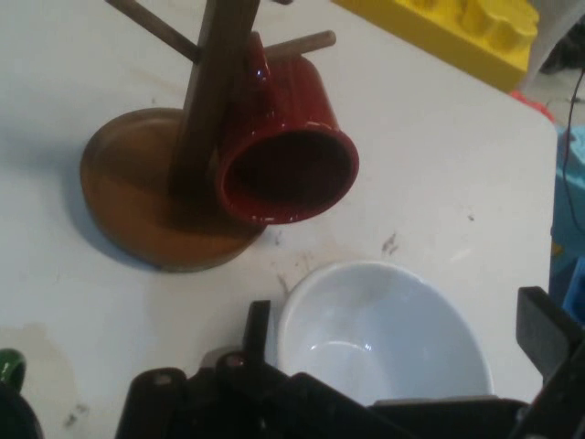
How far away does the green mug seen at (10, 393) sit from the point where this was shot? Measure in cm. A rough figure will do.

The camera is 25 cm from the green mug seen at (10, 393).

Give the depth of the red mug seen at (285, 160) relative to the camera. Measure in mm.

Depth: 430 mm.

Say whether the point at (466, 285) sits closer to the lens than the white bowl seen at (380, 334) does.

no

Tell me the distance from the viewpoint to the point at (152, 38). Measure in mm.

Roughly 535 mm from the viewpoint.

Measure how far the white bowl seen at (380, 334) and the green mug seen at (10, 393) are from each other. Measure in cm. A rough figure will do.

Somewhere around 24 cm.

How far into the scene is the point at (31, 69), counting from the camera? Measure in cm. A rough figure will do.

Roughly 46 cm from the viewpoint.

